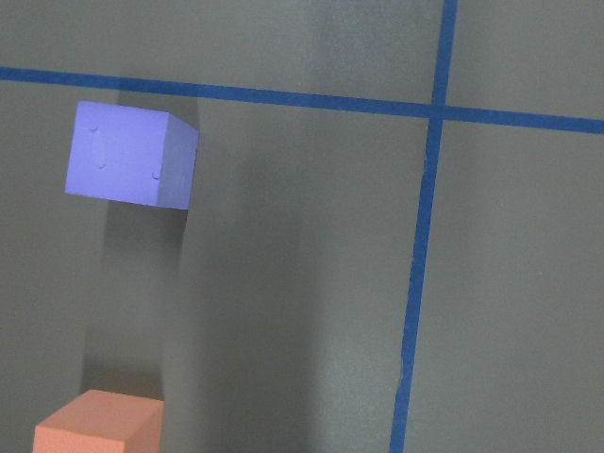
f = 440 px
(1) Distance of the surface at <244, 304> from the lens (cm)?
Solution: ~33.1 cm
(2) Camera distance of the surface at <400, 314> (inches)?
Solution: ~12.7 in
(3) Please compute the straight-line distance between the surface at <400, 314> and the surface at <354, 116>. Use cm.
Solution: ~15.1 cm
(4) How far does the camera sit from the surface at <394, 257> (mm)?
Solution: ~322 mm
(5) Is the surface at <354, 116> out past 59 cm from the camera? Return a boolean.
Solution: False
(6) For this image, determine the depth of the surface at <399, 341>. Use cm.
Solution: ~32.3 cm
